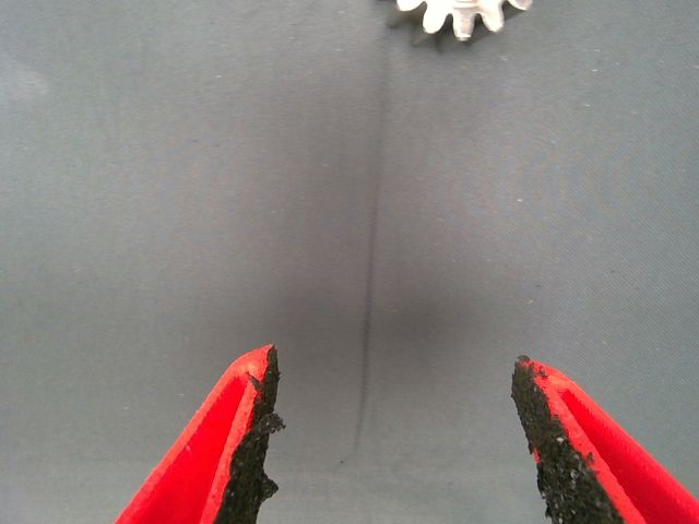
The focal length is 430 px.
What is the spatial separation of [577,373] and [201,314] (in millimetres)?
186

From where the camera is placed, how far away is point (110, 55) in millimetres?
156

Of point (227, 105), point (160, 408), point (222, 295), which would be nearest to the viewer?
point (227, 105)

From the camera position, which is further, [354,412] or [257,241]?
[354,412]

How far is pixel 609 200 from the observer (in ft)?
0.60

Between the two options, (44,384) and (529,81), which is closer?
(529,81)

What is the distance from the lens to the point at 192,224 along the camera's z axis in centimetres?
17.9

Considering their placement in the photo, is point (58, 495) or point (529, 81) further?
point (58, 495)

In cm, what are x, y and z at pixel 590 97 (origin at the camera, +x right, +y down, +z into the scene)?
(9.2, -6.7, 16.7)

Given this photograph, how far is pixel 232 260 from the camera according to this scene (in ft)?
0.61

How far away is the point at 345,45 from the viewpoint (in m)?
0.16

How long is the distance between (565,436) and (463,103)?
0.432ft

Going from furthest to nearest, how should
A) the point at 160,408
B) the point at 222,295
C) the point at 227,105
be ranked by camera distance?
the point at 160,408 → the point at 222,295 → the point at 227,105

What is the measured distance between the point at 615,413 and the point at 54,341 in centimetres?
28.2

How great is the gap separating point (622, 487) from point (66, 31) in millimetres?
209

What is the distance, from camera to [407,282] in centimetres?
19.1

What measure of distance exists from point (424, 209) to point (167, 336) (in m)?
0.13

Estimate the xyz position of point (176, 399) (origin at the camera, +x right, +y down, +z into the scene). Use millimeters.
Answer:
(-89, 65, 210)

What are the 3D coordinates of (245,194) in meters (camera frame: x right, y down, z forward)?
(-0.046, -0.030, 0.175)

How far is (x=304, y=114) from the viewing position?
16.5 cm

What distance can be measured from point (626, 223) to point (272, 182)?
0.506 ft

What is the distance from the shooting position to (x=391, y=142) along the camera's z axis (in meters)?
0.17

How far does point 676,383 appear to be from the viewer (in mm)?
217
